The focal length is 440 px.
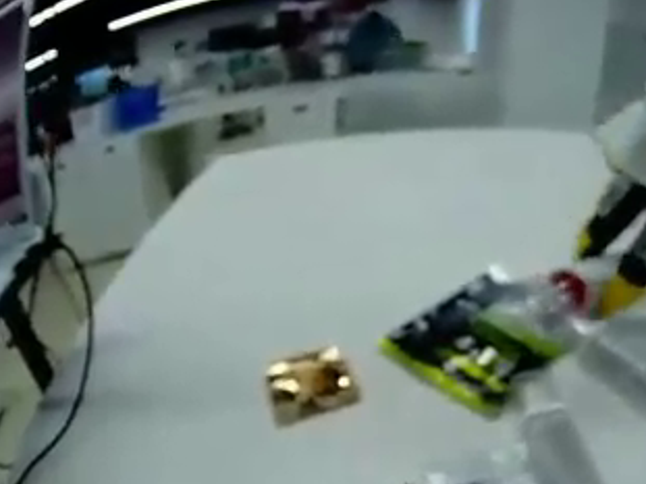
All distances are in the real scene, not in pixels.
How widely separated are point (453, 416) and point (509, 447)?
4.5 centimetres

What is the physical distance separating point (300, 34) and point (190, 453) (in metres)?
5.051

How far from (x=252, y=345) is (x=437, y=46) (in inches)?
199.79

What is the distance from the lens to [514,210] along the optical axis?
0.567 metres

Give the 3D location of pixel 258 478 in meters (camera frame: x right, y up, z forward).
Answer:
(-0.049, -0.140, 0.247)

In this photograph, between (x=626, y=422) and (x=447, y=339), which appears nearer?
(x=626, y=422)

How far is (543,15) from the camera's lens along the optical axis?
2266 millimetres

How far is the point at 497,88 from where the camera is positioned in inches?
101.57

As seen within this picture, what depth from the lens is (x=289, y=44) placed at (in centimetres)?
463.9

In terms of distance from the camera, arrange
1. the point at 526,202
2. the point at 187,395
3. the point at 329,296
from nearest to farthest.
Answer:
1. the point at 187,395
2. the point at 329,296
3. the point at 526,202

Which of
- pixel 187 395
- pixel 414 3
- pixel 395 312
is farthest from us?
pixel 414 3

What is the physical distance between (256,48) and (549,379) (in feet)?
16.853

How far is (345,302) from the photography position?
41.1 centimetres

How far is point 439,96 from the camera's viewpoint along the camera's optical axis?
8.534 ft

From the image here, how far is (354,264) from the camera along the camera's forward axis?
477 millimetres

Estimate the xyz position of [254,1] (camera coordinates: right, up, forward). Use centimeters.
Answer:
(-103.8, 279.3, 462.8)

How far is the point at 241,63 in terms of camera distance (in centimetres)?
481.4

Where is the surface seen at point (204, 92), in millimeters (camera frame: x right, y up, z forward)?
(-1461, 1710, 4781)

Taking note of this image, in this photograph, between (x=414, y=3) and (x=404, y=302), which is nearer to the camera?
(x=404, y=302)

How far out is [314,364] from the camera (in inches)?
13.22

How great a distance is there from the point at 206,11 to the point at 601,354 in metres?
5.529

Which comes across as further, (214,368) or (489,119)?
(489,119)
